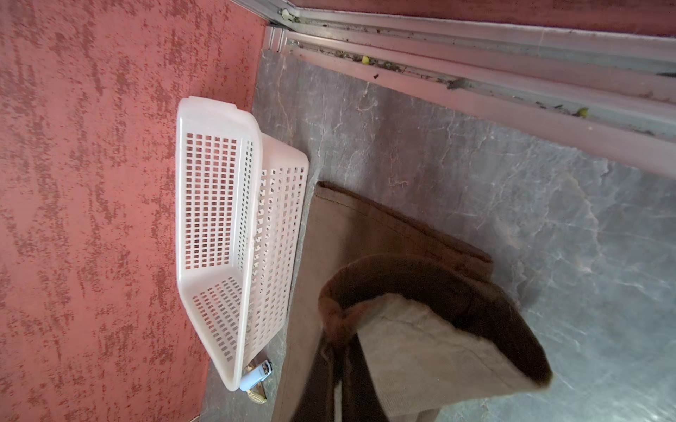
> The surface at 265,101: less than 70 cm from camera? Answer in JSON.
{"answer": true}
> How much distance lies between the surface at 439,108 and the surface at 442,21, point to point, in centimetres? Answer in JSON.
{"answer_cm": 11.1}
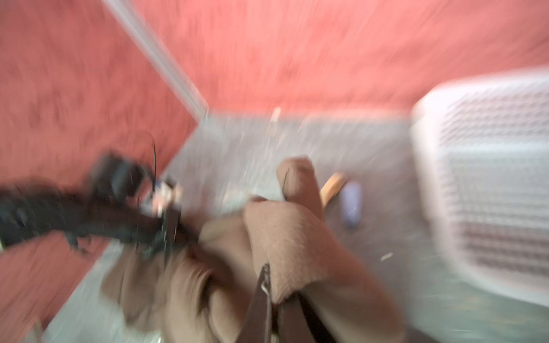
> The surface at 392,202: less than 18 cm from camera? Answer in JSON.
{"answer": false}
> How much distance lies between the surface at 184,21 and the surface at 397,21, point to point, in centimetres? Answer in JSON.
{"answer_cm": 47.9}
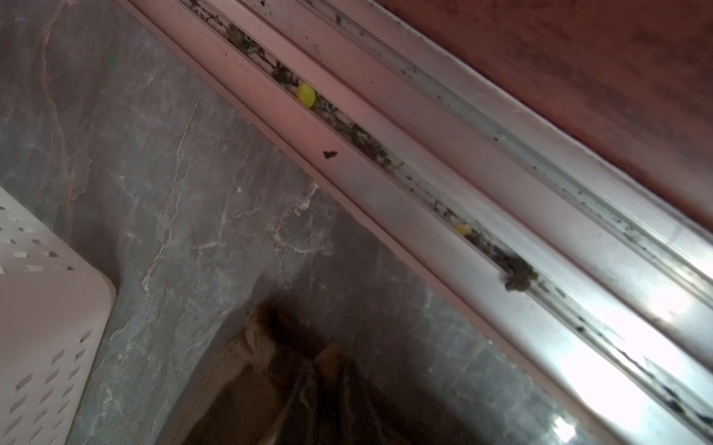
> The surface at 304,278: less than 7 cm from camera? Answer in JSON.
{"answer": false}
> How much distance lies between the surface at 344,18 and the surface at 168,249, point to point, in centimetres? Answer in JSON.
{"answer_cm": 14.8}
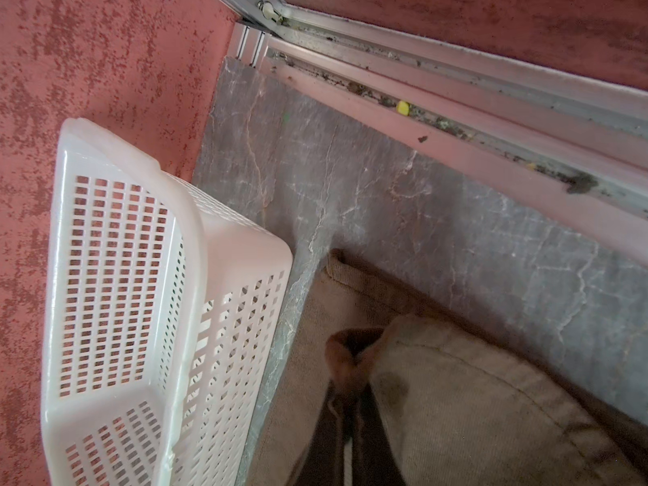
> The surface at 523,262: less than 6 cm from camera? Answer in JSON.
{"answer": false}
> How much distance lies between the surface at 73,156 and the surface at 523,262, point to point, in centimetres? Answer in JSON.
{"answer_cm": 36.8}
